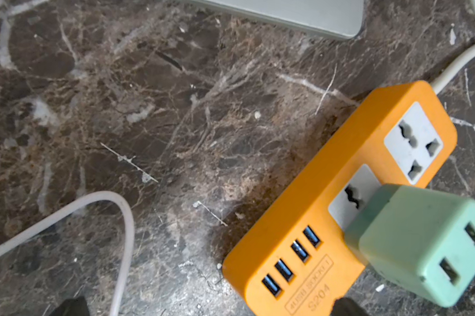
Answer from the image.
Which way is the pale green adapter located at <424, 234> from the gripper, left or right?
Right
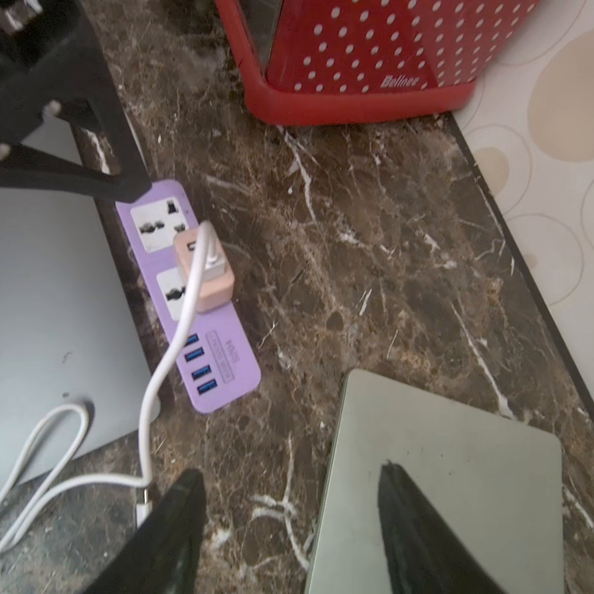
Which way is the silver laptop located at <17, 337> from the gripper, left or right?
Left
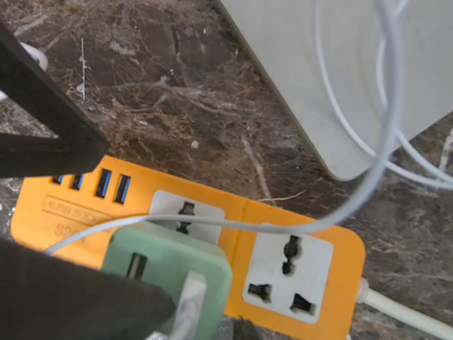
Which way is the orange power strip located at <67, 203> from the gripper, left or right?
Left
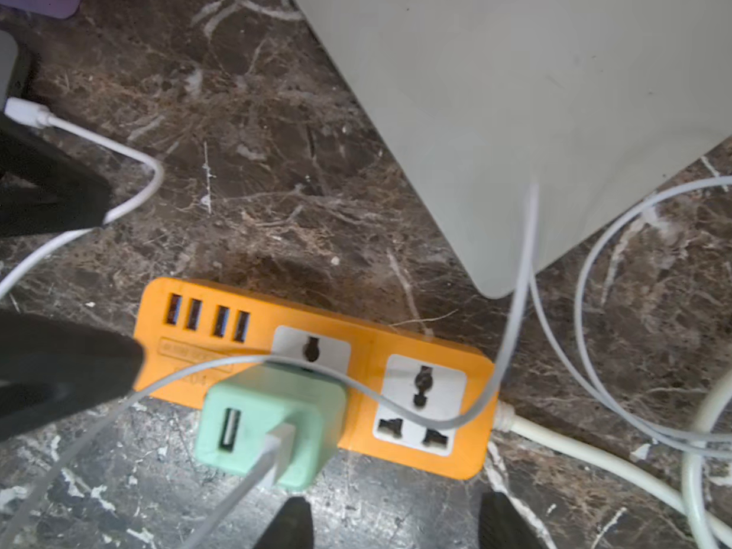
Which way is the orange power strip located at <198, 320> from the gripper, left or right?
Left
